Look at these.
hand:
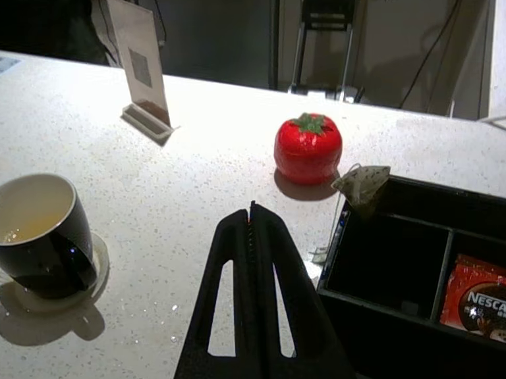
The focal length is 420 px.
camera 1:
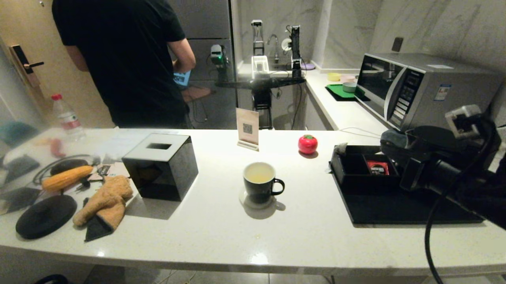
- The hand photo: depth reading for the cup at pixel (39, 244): 13.2 in
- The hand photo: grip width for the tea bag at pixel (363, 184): 1.5 in
